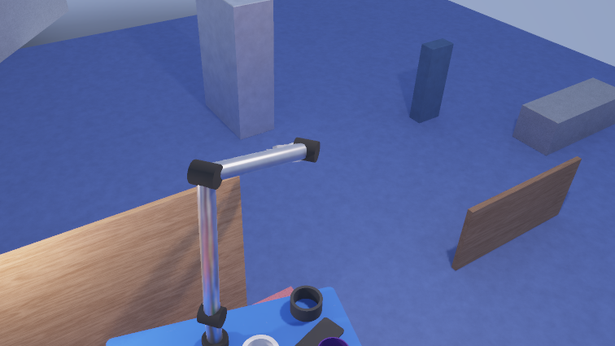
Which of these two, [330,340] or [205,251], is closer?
[205,251]

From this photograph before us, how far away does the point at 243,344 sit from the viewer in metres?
1.366

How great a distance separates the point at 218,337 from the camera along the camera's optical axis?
1371mm

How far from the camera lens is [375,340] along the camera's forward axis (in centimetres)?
239.3

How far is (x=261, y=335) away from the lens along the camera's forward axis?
1390 mm

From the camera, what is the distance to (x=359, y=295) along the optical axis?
8.543 ft

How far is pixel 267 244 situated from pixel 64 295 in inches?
55.43

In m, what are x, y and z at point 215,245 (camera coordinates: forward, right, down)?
(1.210, -0.214, 0.169)

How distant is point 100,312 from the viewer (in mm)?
1668

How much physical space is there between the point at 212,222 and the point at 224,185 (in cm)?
52.3

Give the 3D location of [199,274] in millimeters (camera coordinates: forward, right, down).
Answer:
(1839, -381, 360)

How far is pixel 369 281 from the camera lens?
267.9cm

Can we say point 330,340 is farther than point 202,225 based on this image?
Yes

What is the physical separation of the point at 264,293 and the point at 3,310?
4.329ft

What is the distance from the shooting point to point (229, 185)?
1700 millimetres

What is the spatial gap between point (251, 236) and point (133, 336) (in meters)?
1.496
